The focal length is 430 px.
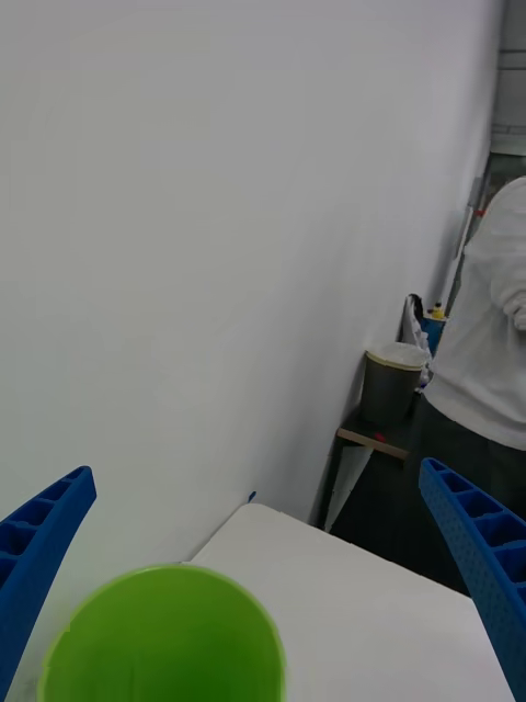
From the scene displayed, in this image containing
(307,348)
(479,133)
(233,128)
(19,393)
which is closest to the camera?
(19,393)

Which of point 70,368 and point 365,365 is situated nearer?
point 70,368

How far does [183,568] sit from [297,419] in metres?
0.628

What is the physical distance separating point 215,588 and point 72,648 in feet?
0.379

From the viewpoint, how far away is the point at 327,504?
1.518 metres

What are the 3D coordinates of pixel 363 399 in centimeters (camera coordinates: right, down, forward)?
(36.5, 16.6, 154.2)

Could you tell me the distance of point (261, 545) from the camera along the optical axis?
717 mm

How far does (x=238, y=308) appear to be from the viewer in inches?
23.40

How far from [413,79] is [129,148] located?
1.010 metres

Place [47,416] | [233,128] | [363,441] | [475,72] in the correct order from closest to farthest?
[47,416] → [233,128] → [363,441] → [475,72]

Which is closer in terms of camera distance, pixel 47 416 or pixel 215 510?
pixel 47 416

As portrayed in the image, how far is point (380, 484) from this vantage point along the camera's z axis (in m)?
2.426

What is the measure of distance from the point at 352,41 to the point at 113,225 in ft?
1.899

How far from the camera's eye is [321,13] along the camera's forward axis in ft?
1.882

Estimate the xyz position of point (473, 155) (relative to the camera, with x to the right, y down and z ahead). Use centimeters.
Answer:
(131.9, -122.8, 265.1)

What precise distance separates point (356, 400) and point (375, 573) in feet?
3.013

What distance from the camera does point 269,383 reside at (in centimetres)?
77.0

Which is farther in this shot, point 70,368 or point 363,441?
point 363,441

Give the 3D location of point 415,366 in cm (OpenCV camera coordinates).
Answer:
(51.3, 4.5, 142.7)

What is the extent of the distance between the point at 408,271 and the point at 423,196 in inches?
11.83

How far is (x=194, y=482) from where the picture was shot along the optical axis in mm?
617

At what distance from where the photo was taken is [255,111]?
0.501 m

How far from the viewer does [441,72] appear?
4.356ft
